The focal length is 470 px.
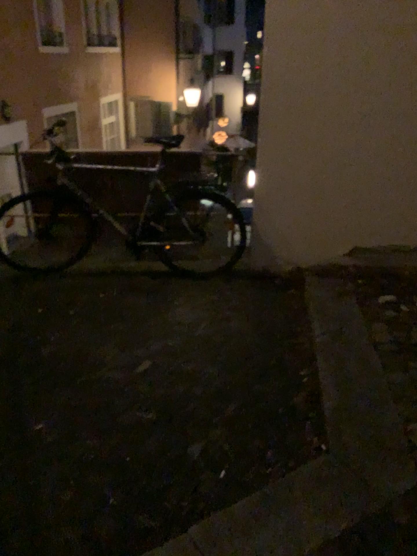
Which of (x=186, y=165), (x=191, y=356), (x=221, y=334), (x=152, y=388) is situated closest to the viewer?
(x=152, y=388)

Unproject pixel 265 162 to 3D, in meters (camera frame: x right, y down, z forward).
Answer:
(0.39, -0.75, 3.19)

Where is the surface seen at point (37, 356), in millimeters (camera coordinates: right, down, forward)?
(-952, 470, 2604)

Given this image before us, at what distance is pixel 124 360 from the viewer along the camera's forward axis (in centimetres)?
257

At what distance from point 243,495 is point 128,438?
0.57m

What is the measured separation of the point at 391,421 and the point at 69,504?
1322 mm

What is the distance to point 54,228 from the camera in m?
3.51

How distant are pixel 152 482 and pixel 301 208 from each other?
7.02 feet

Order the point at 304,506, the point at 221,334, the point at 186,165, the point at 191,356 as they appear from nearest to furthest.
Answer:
the point at 304,506
the point at 191,356
the point at 221,334
the point at 186,165

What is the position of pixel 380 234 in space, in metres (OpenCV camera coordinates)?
(1.22, -0.26, 3.30)

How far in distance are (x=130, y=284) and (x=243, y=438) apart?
169 cm

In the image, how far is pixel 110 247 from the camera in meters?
3.66

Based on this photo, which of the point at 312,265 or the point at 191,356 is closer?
the point at 191,356

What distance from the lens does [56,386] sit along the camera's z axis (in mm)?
2363

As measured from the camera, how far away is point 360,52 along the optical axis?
2.84 m

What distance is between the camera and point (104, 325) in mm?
2906

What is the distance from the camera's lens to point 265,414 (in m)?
2.18

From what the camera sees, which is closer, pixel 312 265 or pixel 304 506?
pixel 304 506

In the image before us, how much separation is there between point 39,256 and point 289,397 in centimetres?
225

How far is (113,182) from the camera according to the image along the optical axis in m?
3.37

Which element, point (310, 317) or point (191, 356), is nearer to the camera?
point (191, 356)

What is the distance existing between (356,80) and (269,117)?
1.88ft

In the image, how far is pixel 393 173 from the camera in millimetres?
3107
